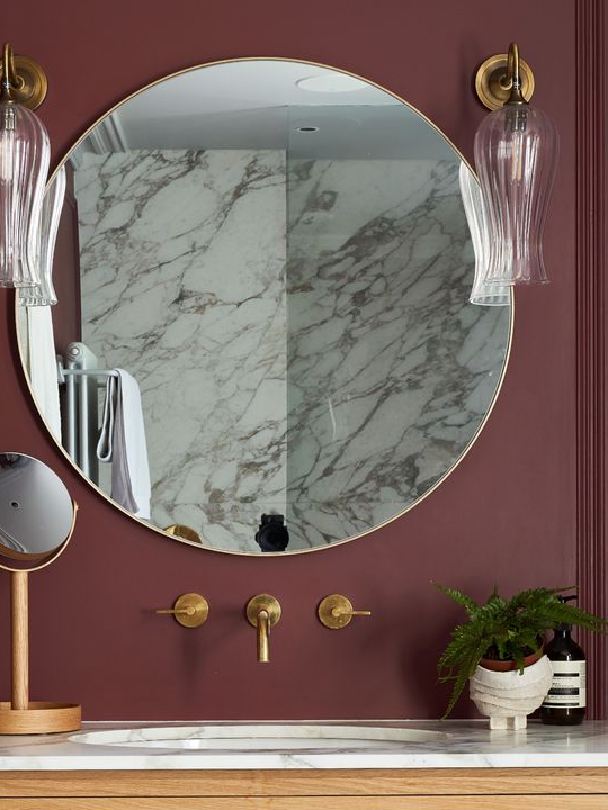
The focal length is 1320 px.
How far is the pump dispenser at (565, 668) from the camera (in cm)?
201.0
